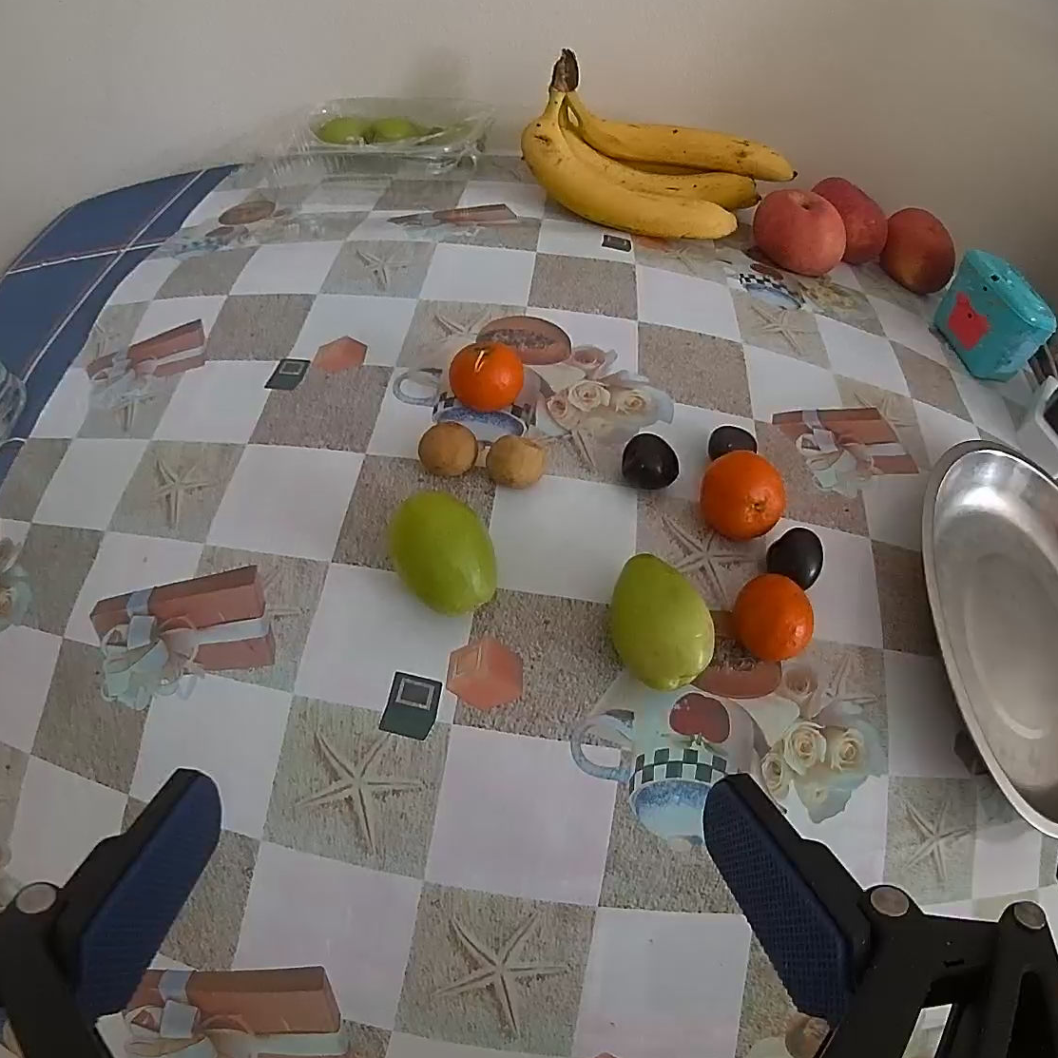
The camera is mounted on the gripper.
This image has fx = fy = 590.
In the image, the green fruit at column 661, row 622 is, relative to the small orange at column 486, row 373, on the right.
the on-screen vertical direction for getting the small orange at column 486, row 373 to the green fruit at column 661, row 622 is down
